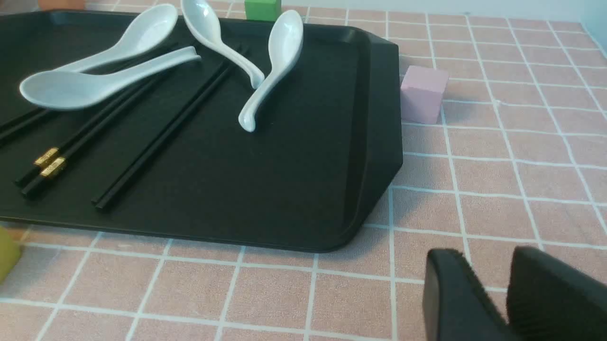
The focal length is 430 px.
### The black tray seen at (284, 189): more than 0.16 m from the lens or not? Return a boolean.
true

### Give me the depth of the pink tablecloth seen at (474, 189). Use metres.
0.325 m

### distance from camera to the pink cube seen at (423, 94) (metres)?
0.368 m

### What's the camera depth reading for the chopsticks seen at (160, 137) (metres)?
0.368 m

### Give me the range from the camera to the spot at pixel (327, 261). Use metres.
0.282 m

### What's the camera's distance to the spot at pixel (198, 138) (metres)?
0.377 m

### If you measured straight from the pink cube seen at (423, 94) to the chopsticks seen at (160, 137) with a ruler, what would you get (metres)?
0.227 m

